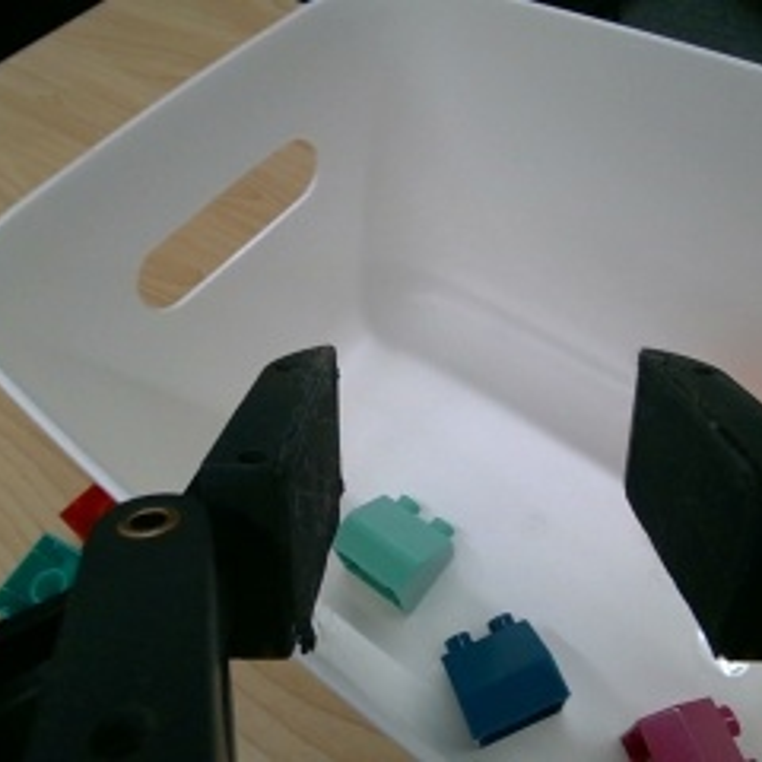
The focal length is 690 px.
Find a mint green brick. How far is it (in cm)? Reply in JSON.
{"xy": [392, 547], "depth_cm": 24.4}
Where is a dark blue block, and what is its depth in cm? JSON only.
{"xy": [503, 674], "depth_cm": 21.8}
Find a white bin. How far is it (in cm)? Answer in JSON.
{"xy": [598, 195], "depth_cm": 24.3}
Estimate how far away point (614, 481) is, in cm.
27.4
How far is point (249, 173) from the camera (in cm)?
40.8
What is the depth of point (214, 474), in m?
0.073
